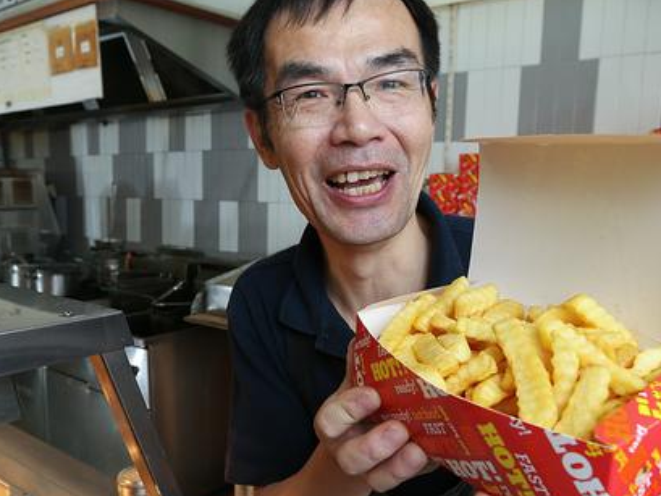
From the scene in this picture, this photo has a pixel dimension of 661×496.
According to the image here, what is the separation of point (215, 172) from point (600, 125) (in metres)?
2.08

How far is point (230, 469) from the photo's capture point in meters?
1.26

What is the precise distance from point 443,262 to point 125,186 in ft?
10.7

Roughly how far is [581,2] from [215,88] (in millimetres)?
1765

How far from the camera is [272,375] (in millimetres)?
1237

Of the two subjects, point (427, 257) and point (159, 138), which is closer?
point (427, 257)

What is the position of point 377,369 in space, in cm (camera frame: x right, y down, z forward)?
(6, 15, 70)

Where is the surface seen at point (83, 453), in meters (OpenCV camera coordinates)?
(-0.63, 0.52, 1.39)

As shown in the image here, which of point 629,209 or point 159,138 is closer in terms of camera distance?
point 629,209

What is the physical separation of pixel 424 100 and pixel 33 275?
2.98 meters

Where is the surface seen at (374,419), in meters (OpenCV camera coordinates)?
(0.06, 0.23, 0.76)

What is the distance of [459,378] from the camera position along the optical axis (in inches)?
25.7

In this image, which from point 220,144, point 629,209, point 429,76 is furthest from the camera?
point 220,144

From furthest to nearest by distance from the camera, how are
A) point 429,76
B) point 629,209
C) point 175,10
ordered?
point 175,10, point 429,76, point 629,209

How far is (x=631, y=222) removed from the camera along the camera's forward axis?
0.86m

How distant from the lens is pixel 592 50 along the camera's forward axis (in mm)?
2214

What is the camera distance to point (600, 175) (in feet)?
2.90

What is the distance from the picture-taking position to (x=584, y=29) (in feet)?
7.28

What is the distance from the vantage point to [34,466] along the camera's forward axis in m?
1.36

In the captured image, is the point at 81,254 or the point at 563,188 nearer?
the point at 563,188

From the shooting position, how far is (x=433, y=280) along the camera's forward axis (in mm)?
1217

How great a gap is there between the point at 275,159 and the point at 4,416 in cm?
75

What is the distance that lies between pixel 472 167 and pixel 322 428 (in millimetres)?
1754
